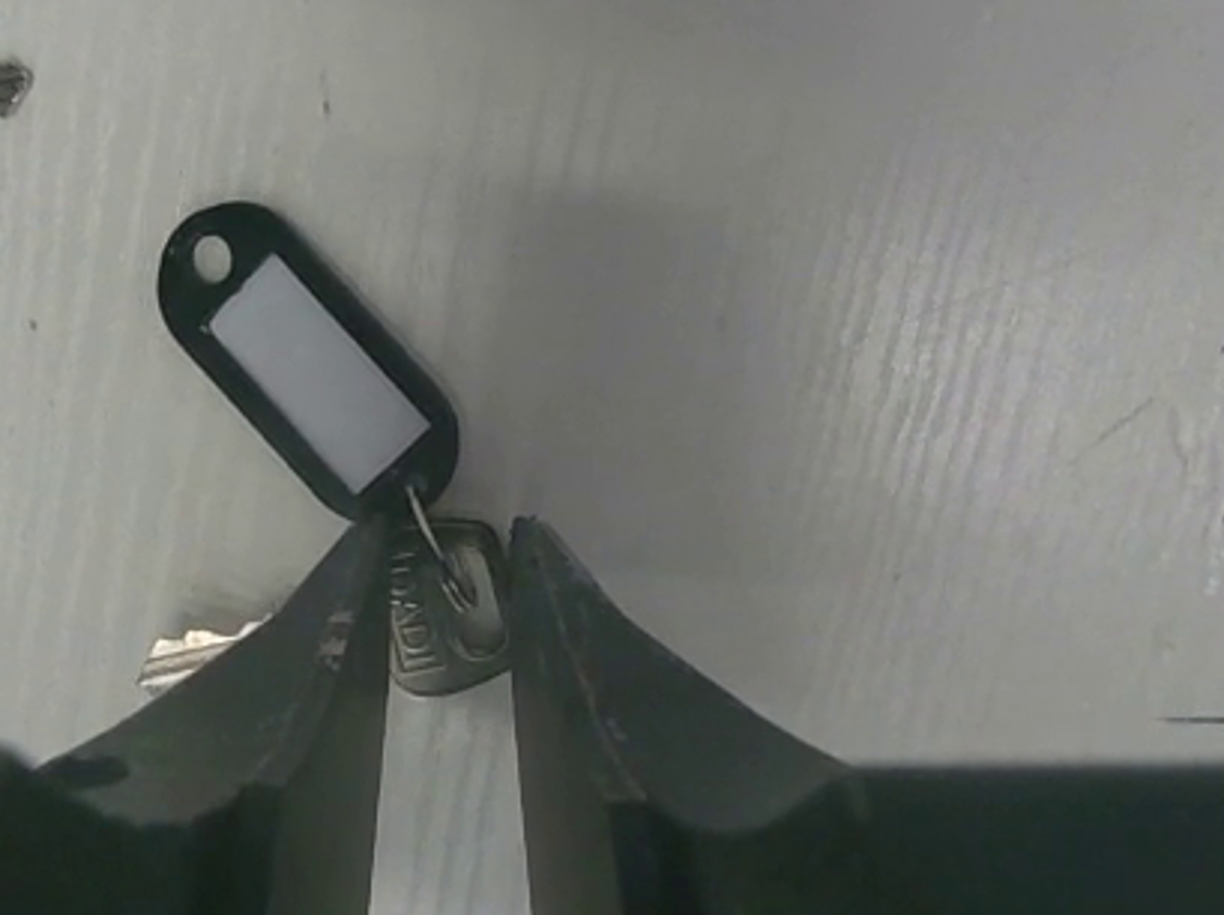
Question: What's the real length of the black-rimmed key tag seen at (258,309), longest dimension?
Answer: 0.049 metres

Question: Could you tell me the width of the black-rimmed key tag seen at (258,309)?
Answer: 0.022 metres

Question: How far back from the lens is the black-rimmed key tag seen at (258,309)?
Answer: 0.153 metres

